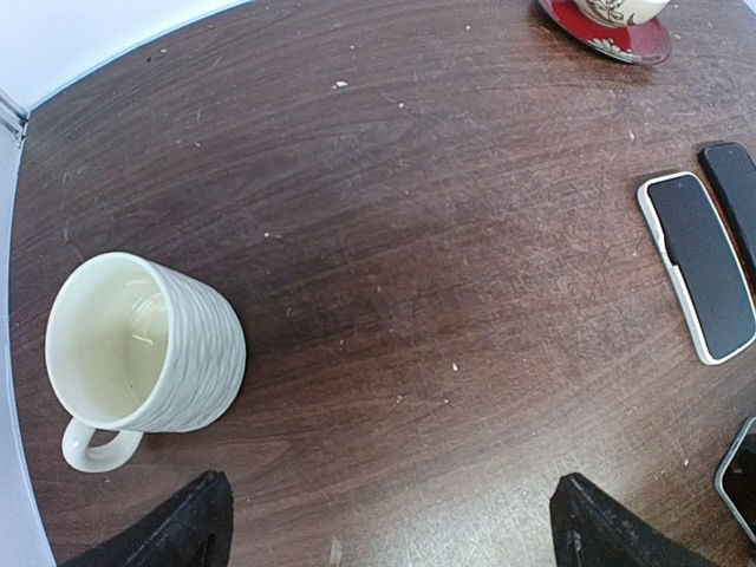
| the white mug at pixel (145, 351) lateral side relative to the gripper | Left. |
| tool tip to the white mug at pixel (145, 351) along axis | 14 cm. |
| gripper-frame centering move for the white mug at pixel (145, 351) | Left 17 cm / down 5 cm. |
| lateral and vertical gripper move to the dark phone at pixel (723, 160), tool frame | Right 31 cm / up 9 cm. |
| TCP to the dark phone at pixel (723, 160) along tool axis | 23 cm. |
